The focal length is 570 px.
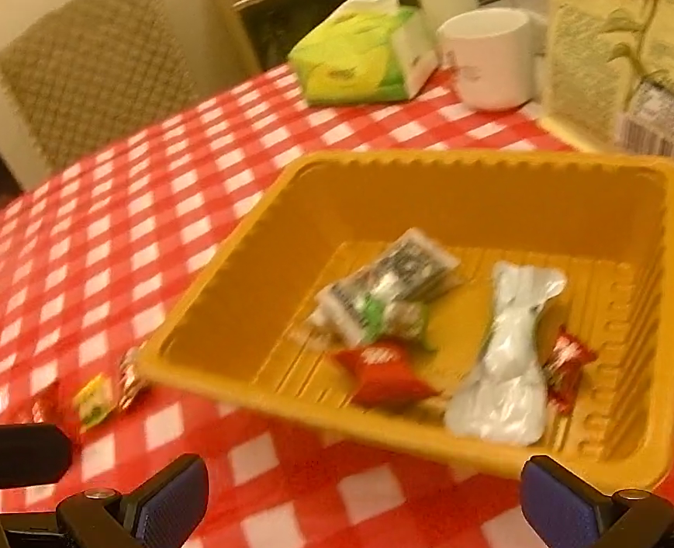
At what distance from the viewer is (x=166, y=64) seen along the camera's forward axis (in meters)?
1.316

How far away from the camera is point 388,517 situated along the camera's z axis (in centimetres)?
27.4

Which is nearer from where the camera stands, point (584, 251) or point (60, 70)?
point (584, 251)

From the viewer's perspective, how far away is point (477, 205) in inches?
15.06

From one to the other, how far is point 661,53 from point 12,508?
574 mm

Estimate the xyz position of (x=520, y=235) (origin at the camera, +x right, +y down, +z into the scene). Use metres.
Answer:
(0.122, -0.027, 0.376)

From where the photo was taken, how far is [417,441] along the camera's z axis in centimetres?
22.8

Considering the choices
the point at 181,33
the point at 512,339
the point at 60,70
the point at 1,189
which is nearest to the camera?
the point at 512,339

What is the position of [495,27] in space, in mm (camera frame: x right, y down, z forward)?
(156, -252, 537)

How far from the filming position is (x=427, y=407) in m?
0.313

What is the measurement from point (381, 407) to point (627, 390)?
0.135m

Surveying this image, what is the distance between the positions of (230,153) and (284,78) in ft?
0.676

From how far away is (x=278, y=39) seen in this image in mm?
1470

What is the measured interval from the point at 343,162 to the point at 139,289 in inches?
8.73

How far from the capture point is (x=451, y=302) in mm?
371

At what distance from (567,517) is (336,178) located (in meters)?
0.355

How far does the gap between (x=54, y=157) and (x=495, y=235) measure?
1.277 metres

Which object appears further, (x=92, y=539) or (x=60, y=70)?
(x=60, y=70)

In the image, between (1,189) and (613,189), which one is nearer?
(613,189)

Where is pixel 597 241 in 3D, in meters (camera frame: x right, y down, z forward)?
(0.167, -0.023, 0.348)

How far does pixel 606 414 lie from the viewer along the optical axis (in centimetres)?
27.3

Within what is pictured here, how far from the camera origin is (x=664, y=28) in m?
0.338

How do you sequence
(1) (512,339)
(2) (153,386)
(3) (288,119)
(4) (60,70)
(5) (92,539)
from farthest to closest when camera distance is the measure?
1. (4) (60,70)
2. (3) (288,119)
3. (2) (153,386)
4. (1) (512,339)
5. (5) (92,539)
